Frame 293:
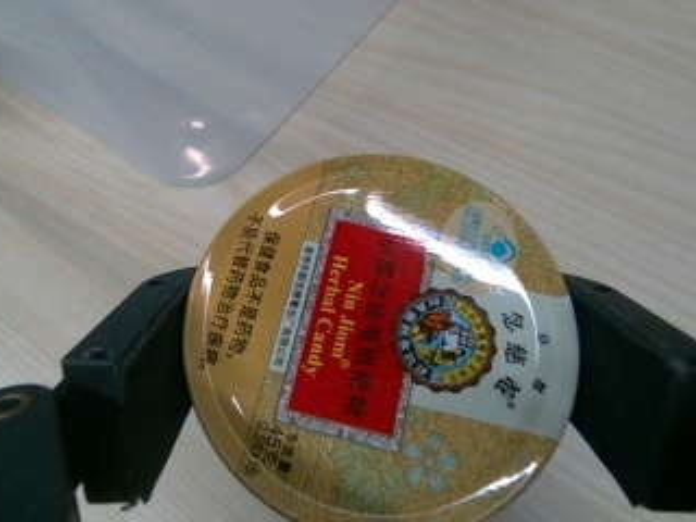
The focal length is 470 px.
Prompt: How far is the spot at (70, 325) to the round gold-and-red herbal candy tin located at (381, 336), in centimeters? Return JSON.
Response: {"answer_cm": 14.4}

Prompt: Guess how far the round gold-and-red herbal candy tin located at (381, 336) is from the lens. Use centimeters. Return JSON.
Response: {"answer_cm": 7.0}

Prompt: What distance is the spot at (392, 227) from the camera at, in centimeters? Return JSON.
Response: {"answer_cm": 7.5}

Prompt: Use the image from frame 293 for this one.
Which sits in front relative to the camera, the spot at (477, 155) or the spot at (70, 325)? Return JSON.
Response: {"answer": "spot at (70, 325)"}

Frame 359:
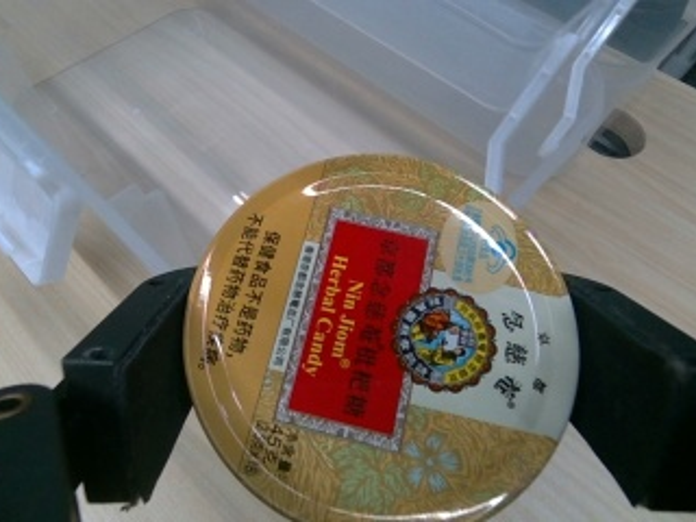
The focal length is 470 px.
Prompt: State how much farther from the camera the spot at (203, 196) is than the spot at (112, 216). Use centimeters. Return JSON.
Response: {"answer_cm": 12.6}

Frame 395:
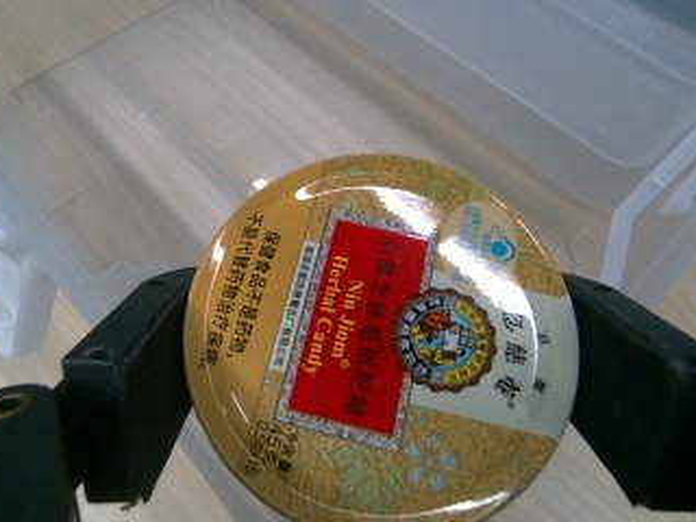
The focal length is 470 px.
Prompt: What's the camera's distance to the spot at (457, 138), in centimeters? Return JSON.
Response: {"answer_cm": 27.2}

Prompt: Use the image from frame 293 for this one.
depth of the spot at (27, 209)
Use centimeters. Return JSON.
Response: {"answer_cm": 18.5}

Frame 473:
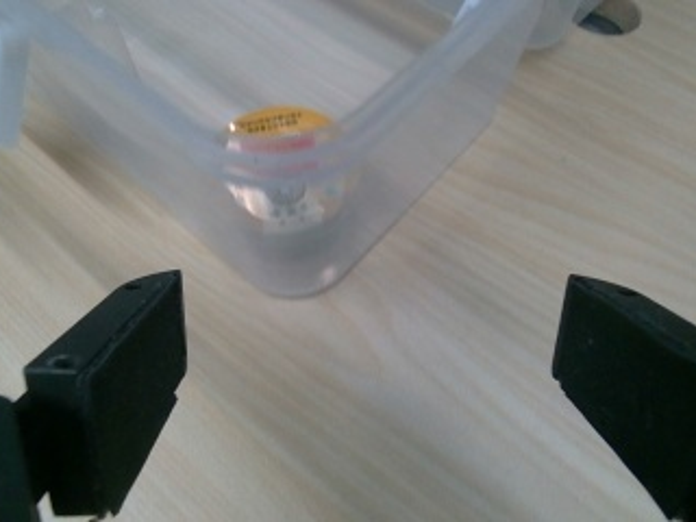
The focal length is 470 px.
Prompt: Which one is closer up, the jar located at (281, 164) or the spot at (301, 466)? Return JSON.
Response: {"answer": "jar located at (281, 164)"}

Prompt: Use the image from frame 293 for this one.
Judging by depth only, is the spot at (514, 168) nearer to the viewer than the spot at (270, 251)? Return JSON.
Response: {"answer": false}

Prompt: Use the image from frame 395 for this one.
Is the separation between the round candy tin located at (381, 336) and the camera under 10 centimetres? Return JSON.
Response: {"answer": true}

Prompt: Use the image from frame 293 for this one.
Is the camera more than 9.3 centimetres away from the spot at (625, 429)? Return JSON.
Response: {"answer": false}

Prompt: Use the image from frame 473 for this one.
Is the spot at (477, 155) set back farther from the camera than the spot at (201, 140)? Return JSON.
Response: {"answer": true}

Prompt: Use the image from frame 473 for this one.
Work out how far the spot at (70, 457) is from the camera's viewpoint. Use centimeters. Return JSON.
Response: {"answer_cm": 6.2}

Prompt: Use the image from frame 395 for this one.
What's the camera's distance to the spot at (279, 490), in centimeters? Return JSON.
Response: {"answer_cm": 6.3}

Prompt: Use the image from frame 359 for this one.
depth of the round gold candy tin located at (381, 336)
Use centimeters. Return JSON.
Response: {"answer_cm": 7.0}

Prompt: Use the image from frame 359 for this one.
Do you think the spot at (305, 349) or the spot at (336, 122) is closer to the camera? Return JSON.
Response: {"answer": "spot at (305, 349)"}

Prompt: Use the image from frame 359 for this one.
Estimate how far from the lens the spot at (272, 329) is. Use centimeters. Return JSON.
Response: {"answer_cm": 6.9}

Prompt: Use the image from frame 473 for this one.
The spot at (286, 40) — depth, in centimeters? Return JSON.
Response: {"answer_cm": 28.5}

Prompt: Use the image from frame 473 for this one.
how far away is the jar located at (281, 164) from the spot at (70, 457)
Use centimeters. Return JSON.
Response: {"answer_cm": 8.2}

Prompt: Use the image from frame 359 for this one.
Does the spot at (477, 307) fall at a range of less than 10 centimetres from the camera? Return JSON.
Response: {"answer": true}

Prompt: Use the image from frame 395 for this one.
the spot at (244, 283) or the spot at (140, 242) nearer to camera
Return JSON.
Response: {"answer": "spot at (244, 283)"}

